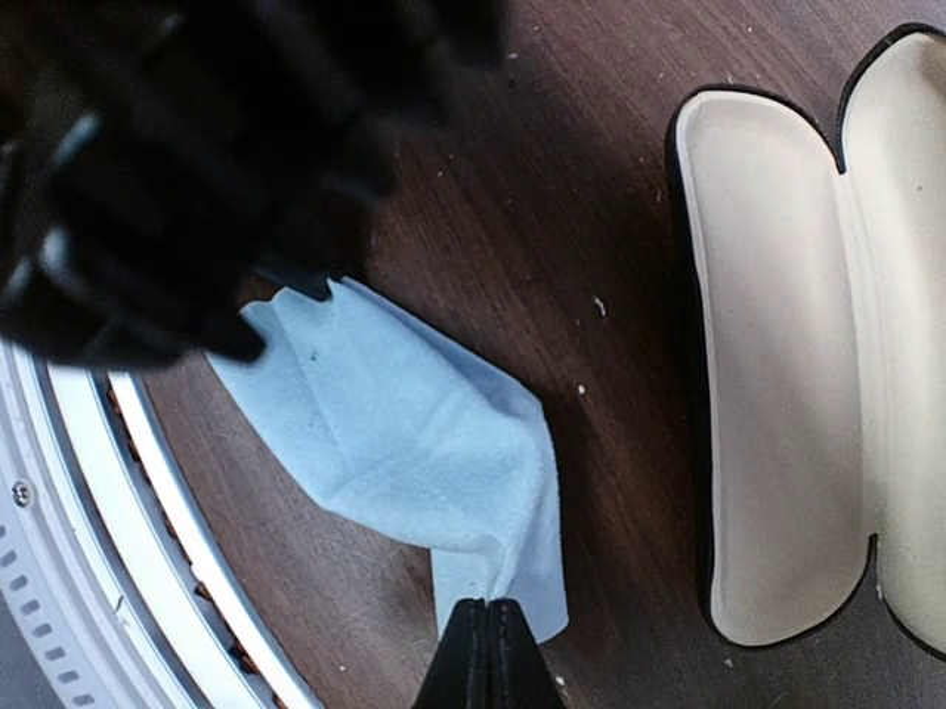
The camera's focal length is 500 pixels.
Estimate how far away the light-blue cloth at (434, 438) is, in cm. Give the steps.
Physical span ~ 5.5 cm
Edges: (351, 519), (503, 372)
Span in pixels = sqrt((503 - 351)**2 + (519 - 372)**2) = 211 px
Depth = focal length * physical span / span in pixels = 500 * 5.5 / 211 = 13.0 cm
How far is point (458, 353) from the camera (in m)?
0.132
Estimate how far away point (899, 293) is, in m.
0.106
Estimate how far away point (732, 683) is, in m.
0.124
